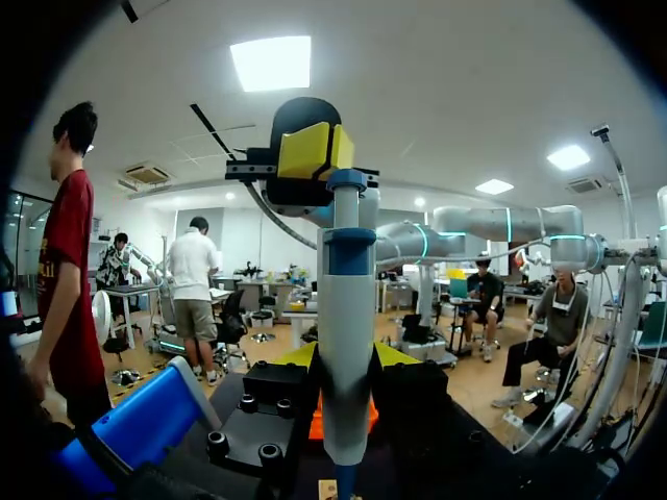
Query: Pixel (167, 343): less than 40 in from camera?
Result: no
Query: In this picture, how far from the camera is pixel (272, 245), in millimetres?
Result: ~5108 mm
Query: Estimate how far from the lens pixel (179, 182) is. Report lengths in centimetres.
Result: ~324.8 cm
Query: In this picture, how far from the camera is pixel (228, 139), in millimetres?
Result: ~2154 mm
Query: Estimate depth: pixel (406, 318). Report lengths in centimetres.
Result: ~256.5 cm
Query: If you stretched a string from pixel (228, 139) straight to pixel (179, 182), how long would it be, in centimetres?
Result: ~209.4 cm
